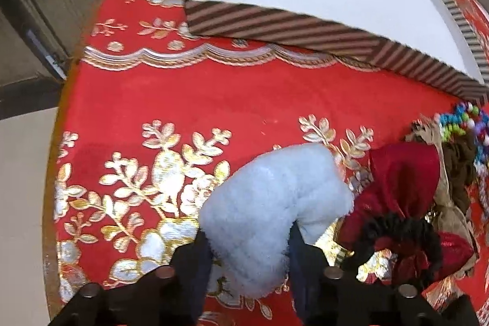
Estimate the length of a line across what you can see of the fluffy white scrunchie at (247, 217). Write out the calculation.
True size ≈ 7.3 cm
Edge pixels: (219, 260), (335, 164)
Size in pixels = √((335 - 219)² + (260 - 164)²) = 151 px
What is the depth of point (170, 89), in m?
0.162
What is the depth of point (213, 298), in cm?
12.9
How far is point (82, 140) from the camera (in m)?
0.138
